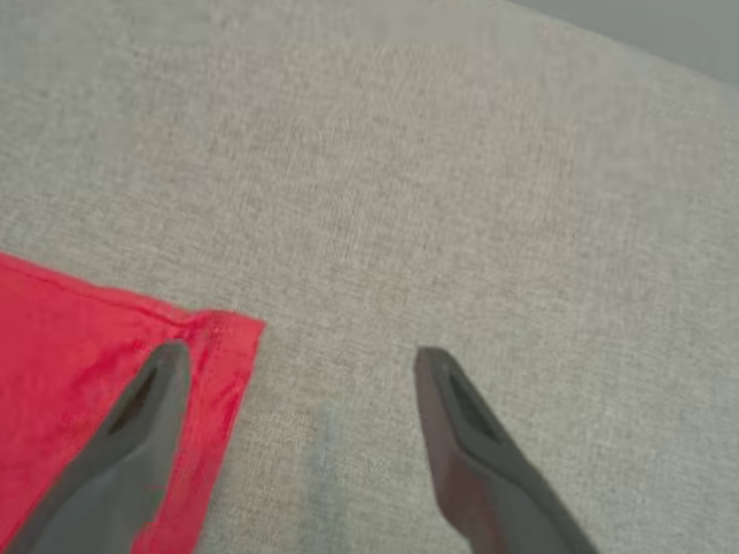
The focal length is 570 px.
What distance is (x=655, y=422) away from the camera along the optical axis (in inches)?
8.96

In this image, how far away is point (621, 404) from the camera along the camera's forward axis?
8.88 inches

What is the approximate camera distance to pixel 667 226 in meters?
0.261

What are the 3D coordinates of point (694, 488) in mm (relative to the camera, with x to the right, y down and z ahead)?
(120, 79, 225)

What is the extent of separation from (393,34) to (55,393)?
20.4 cm

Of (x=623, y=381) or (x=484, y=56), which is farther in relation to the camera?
(x=484, y=56)

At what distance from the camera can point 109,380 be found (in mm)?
169

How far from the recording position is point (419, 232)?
0.224 m

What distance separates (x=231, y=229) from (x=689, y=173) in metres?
0.206

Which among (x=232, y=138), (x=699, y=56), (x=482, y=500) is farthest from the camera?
(x=699, y=56)

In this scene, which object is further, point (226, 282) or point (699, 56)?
point (699, 56)

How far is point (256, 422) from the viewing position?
7.22 inches

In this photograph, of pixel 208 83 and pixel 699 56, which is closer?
pixel 208 83

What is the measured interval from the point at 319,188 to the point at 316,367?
0.227ft

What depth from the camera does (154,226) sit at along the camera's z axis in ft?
0.637

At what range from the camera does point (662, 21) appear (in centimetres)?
49.0

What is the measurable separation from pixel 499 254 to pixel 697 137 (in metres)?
0.128

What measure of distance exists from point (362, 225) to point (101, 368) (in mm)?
107

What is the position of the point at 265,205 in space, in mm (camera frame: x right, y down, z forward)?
(-39, -26, 209)

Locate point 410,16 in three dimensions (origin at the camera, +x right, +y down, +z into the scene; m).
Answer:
(0.017, -0.117, 0.268)

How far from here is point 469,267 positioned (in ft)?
0.738

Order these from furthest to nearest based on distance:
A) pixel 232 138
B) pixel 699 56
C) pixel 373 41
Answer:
pixel 699 56
pixel 373 41
pixel 232 138

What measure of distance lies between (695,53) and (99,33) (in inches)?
18.93
